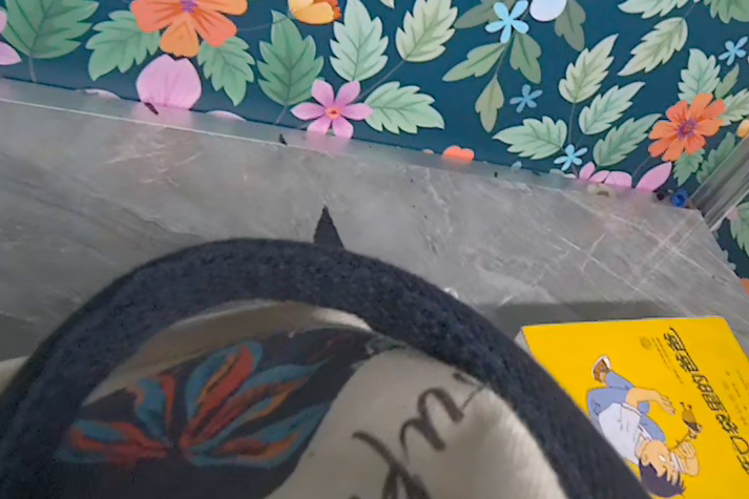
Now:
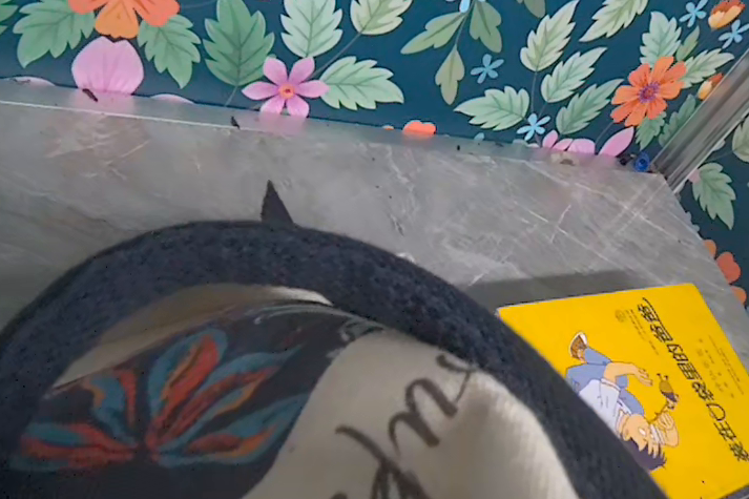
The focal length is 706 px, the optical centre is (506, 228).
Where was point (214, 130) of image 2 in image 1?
[263, 146]
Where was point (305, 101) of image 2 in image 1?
[349, 123]
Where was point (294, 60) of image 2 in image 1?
[341, 83]
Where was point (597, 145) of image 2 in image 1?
[634, 178]
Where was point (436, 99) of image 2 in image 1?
[475, 126]
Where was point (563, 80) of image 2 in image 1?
[601, 112]
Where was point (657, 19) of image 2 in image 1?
[695, 56]
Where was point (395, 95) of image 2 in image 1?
[436, 120]
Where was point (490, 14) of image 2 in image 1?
[530, 45]
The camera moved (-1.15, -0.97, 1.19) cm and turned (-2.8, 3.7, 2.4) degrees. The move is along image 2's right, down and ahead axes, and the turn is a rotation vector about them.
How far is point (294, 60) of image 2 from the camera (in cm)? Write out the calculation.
Same point in image 1: (341, 83)
Lens distortion: small, but non-square pixels can throw off triangulation
Estimated depth ≈ 52.7 cm
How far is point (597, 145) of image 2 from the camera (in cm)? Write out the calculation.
Same point in image 1: (634, 178)
Lens distortion: small
Corrected for the turn = (634, 178) rotated by (2.8, -3.7, -2.4) degrees = (585, 139)
Shift in x = 585 - 597 = -12 px
Pixels from centre = 585 - 506 = 79 px
Depth = (focal length · move right - pixels from centre · move ahead) / shift = (706 · (-1.15) - 79 · 1.19) / (-12) = (-811.9 - 94.01) / (-12) = -905.91 / (-12) = 75.5 cm
